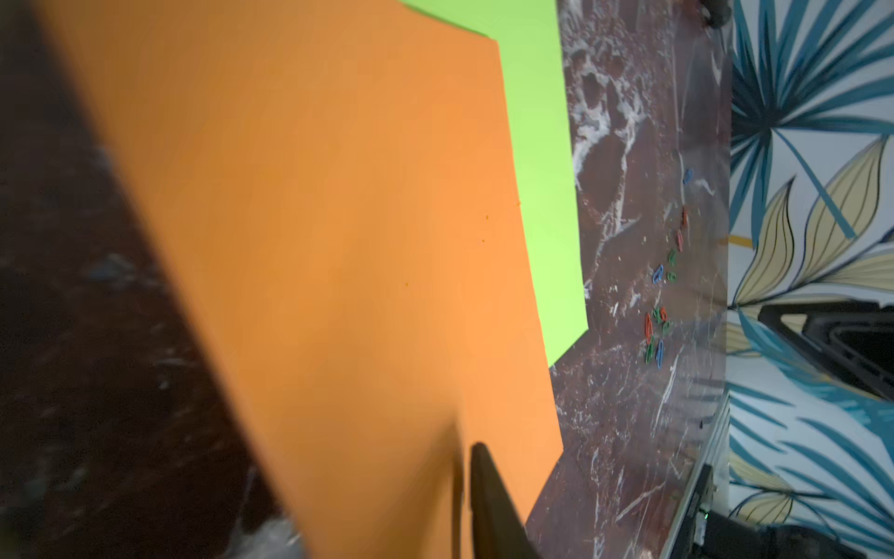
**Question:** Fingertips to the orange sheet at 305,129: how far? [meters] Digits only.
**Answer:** 0.095

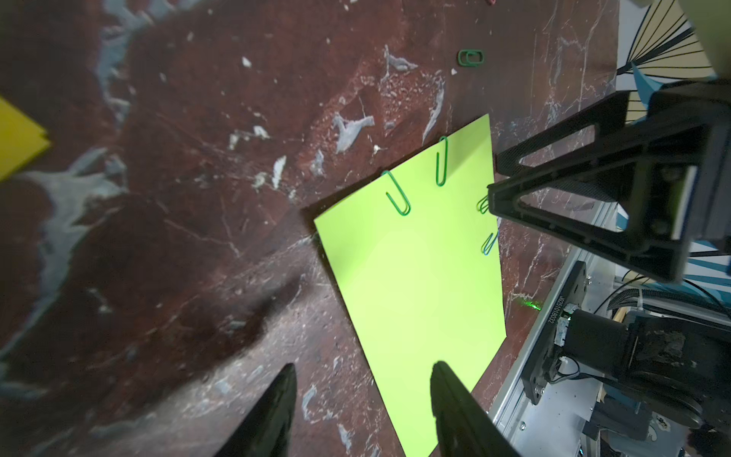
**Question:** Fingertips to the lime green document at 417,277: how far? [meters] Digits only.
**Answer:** 0.079

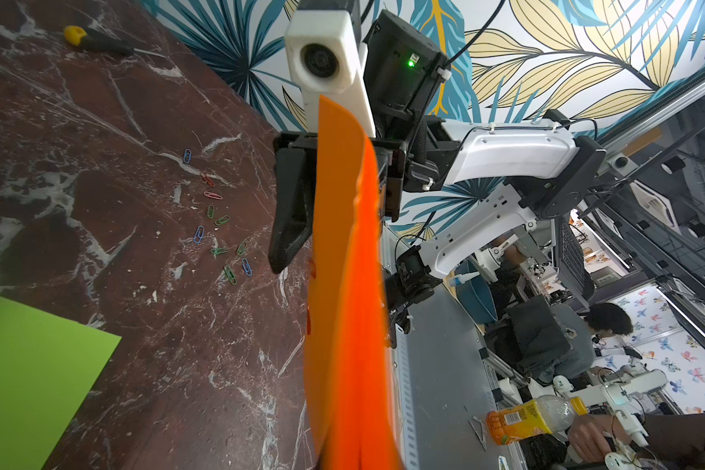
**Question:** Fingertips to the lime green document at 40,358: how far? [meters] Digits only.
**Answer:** 0.281

